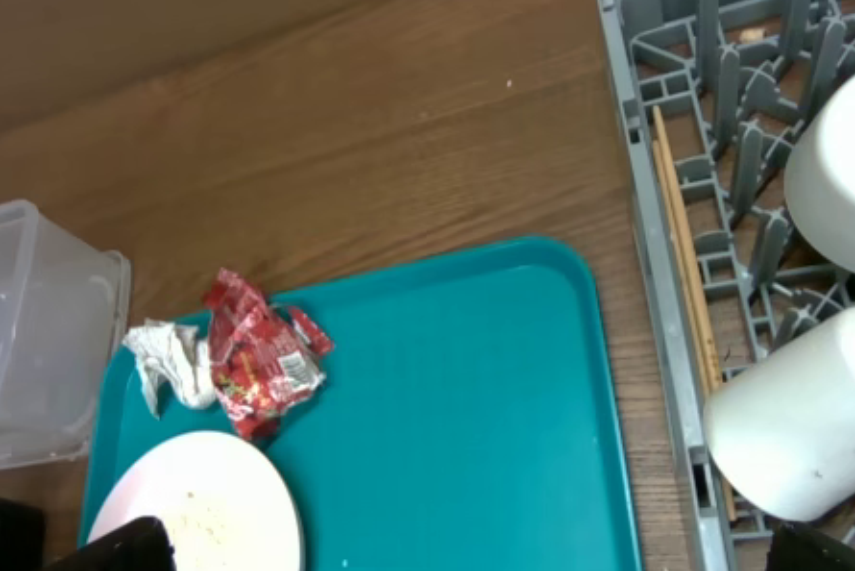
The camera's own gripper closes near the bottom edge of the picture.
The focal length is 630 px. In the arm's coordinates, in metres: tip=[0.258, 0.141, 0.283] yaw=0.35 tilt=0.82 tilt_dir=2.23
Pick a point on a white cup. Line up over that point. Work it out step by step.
White cup: pixel (829, 412)
Going straight down, the gripper lands at: (626, 550)
Gap right in the picture: about 0.092 m
Gap up in the picture: about 0.053 m
Picture right, in the arm's axes = (cos(yaw), sin(yaw)) = (cos(0.35), sin(0.35)) = (0.939, 0.343)
Picture up, in the arm's axes = (-sin(yaw), cos(yaw)) = (-0.343, 0.939)
Move = gap right * picture right + gap up * picture up = 0.092 * (0.939, 0.343) + 0.053 * (-0.343, 0.939) = (0.068, 0.081) m
Target = tip + move = (0.258, 0.141) + (0.068, 0.081) = (0.326, 0.222) m
Length of the move = sqrt(0.068^2 + 0.081^2) = 0.106 m
Lined up before the move (within 0.02 m)? 0.106 >= 0.02, so no
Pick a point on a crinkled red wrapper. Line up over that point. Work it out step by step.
Crinkled red wrapper: pixel (269, 345)
Going straight down, the gripper lands at: (626, 550)
Gap right in the picture: about -0.250 m
Gap up in the picture: about 0.143 m
Picture right, in the arm's axes = (cos(yaw), sin(yaw)) = (cos(0.35), sin(0.35)) = (0.939, 0.343)
Picture up, in the arm's axes = (-sin(yaw), cos(yaw)) = (-0.343, 0.939)
Move = gap right * picture right + gap up * picture up = -0.250 * (0.939, 0.343) + 0.143 * (-0.343, 0.939) = (-0.284, 0.049) m
Target = tip + move = (0.258, 0.141) + (-0.284, 0.049) = (-0.026, 0.190) m
Length of the move = sqrt((-0.284)^2 + 0.049^2) = 0.288 m
Lined up before the move (within 0.02 m)? 0.288 >= 0.02, so no
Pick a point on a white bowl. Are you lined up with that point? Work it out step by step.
White bowl: pixel (206, 470)
Going straight down, the gripper lands at: (626, 550)
Gap right in the picture: about -0.298 m
Gap up in the picture: about 0.053 m
Picture right, in the arm's axes = (cos(yaw), sin(yaw)) = (cos(0.35), sin(0.35)) = (0.939, 0.343)
Picture up, in the arm's axes = (-sin(yaw), cos(yaw)) = (-0.343, 0.939)
Move = gap right * picture right + gap up * picture up = -0.298 * (0.939, 0.343) + 0.053 * (-0.343, 0.939) = (-0.298, -0.052) m
Target = tip + move = (0.258, 0.141) + (-0.298, -0.052) = (-0.040, 0.089) m
Length of the move = sqrt((-0.298)^2 + (-0.052)^2) = 0.303 m
Lined up (within 0.02 m)? 0.303 >= 0.02, so no
